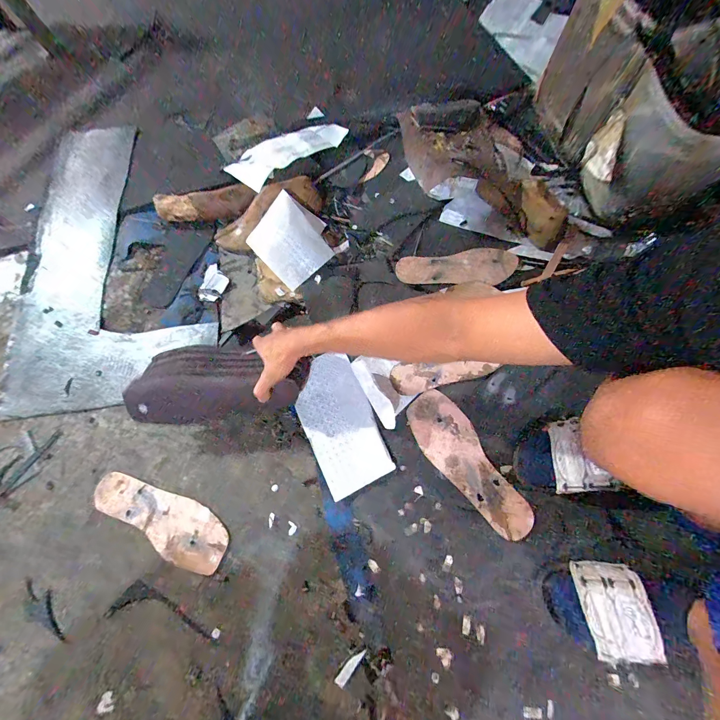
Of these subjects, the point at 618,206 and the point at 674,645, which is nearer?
the point at 674,645

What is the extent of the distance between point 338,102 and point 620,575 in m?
1.00

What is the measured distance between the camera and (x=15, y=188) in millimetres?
722

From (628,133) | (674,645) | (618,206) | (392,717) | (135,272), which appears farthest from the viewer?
(135,272)

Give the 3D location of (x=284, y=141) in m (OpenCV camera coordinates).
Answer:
(-0.178, -0.514, 0.739)

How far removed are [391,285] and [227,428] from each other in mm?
412

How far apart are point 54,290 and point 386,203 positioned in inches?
29.20

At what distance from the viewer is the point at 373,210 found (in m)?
0.71

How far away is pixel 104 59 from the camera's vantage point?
2.286 feet

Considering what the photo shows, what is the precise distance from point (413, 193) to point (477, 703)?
87.7cm

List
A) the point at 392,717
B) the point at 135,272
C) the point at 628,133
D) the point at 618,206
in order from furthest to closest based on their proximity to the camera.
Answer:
the point at 135,272, the point at 618,206, the point at 628,133, the point at 392,717

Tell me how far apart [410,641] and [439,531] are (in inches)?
6.27

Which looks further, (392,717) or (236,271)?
(236,271)

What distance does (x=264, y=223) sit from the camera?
0.62 meters

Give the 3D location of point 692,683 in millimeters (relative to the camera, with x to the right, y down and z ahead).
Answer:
(413, 401, 390)

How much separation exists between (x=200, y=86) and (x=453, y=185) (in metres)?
0.64

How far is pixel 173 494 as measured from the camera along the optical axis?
0.54m

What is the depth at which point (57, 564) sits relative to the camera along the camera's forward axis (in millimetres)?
512

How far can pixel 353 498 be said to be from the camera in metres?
0.53

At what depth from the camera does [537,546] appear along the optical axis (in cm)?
47.9

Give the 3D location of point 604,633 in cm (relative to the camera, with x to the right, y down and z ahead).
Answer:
(32.7, 36.5, 42.0)

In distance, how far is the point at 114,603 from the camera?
49.8 centimetres

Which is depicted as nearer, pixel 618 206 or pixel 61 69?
pixel 618 206
